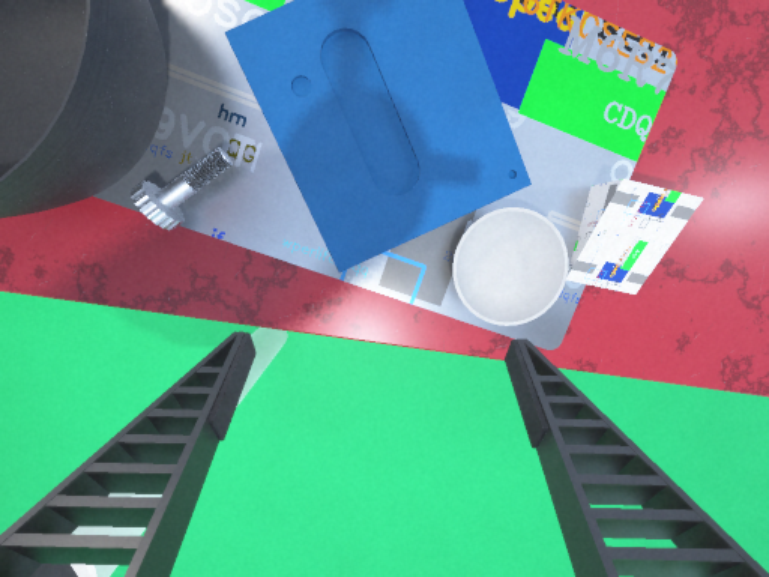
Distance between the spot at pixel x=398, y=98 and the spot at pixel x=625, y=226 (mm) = 213
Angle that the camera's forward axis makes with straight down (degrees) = 9
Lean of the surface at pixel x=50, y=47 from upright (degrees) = 90
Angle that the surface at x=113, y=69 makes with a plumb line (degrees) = 4
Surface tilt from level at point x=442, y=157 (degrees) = 0
